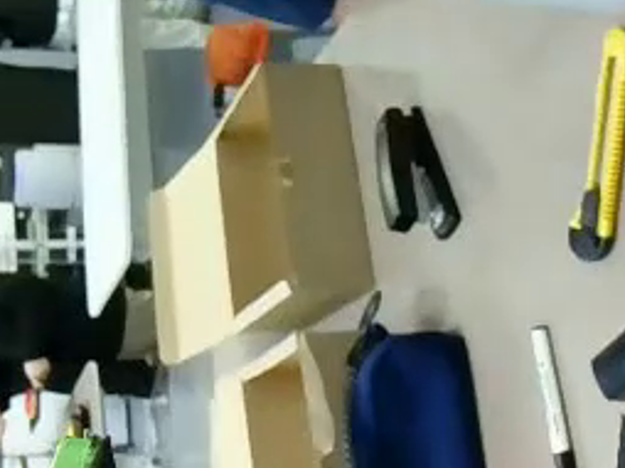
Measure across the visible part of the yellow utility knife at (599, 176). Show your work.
Physical span ≈ 14.7 cm
Edges: (589, 260), (618, 28)
Span in the image = √((618 - 589)² + (260 - 28)²) = 234 px
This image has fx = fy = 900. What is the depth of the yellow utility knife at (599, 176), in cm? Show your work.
Depth = focal length · physical span / span in the image = 900 · 14.7 / 234 = 56.5 cm
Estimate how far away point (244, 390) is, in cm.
95.3
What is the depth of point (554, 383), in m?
0.591
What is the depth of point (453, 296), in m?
0.721
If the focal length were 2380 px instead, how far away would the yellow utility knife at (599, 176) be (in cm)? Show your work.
Depth = focal length · physical span / span in the image = 2380 · 14.7 / 234 = 149.5 cm
